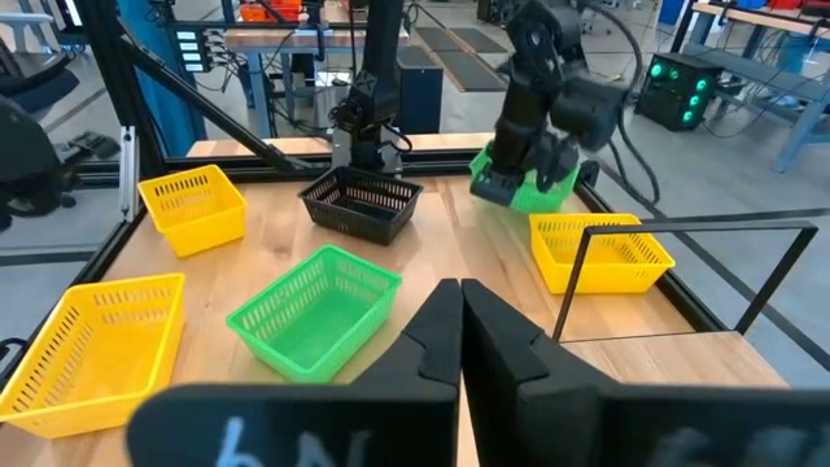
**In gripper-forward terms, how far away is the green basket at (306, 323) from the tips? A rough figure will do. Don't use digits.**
Twelve inches.

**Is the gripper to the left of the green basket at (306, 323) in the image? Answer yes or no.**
No.

